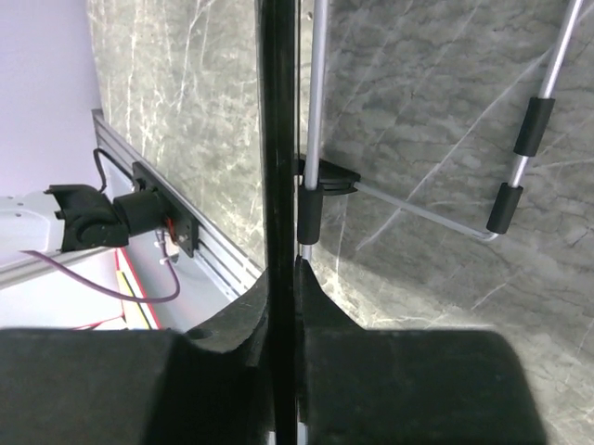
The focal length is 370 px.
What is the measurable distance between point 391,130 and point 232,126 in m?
0.188

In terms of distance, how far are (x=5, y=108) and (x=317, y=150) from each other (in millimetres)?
652

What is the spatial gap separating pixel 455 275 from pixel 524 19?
0.470ft

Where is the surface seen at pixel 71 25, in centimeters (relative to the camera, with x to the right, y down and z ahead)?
(-38.9, -32.7, 60.3)

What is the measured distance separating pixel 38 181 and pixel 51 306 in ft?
0.985

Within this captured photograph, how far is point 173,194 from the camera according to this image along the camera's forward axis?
0.532 metres

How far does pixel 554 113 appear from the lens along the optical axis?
0.167 metres

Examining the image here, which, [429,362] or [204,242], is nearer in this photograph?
[429,362]

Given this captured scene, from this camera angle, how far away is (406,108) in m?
0.221

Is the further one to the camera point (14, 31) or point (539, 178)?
point (14, 31)

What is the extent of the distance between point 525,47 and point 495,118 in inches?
1.33

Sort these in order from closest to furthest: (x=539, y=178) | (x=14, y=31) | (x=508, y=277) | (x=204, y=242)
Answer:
1. (x=539, y=178)
2. (x=508, y=277)
3. (x=204, y=242)
4. (x=14, y=31)

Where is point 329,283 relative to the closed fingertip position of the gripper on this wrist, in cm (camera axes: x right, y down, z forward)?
(2.7, 3.8, 17.8)

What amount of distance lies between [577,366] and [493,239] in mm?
79

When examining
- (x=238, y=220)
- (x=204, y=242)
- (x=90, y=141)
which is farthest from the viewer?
(x=90, y=141)

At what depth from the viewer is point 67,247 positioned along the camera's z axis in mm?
457

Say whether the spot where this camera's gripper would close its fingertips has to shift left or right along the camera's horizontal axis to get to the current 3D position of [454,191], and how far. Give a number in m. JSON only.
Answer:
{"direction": "right", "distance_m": 0.094}

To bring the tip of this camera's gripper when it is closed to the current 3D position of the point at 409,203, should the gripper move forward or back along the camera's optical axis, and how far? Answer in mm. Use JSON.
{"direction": "forward", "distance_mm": 90}

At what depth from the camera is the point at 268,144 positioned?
0.075 m

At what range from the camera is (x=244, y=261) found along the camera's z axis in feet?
1.420

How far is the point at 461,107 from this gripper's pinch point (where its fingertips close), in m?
0.130

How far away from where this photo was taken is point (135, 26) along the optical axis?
1.520 feet

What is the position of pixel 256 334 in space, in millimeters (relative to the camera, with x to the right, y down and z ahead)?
(-10, 23, 75)

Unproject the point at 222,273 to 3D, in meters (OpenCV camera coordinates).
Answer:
(-0.111, 0.072, 0.489)

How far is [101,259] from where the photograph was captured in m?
0.866

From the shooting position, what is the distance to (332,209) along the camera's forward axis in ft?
0.969
